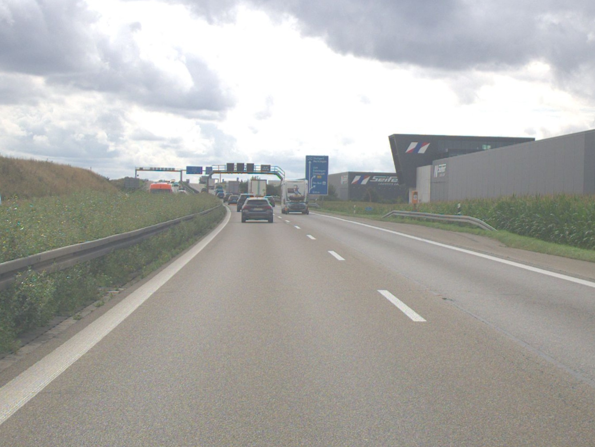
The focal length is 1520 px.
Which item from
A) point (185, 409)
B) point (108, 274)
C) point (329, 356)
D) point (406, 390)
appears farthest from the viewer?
point (108, 274)

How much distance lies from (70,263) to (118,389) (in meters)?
8.73

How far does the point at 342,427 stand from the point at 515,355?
4.93 meters

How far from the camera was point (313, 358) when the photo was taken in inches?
571

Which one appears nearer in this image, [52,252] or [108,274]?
[52,252]

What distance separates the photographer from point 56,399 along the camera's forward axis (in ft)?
37.9

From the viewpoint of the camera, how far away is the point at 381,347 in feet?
51.1

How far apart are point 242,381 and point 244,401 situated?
4.15 feet

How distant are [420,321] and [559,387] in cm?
646

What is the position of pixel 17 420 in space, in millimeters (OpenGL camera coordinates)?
(-1929, -1343, -10496)

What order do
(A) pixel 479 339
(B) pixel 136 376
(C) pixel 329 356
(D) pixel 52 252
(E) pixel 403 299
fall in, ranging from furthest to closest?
(E) pixel 403 299
(D) pixel 52 252
(A) pixel 479 339
(C) pixel 329 356
(B) pixel 136 376

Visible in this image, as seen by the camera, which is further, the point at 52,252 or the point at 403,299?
the point at 403,299

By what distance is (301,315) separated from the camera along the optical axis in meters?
19.6

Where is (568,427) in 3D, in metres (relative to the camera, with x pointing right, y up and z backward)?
(1.82, -1.36, -10.27)

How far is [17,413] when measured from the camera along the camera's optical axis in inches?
426

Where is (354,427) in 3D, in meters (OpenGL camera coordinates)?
(0.39, -1.36, -10.29)

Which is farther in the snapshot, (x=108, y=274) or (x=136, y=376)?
(x=108, y=274)

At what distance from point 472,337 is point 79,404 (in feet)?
21.4

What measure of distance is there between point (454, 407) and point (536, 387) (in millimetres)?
1358

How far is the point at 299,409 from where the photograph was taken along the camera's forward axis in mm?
11036

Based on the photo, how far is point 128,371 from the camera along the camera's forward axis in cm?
1340

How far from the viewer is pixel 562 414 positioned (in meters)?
10.9

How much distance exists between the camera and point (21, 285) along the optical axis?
16.5 meters
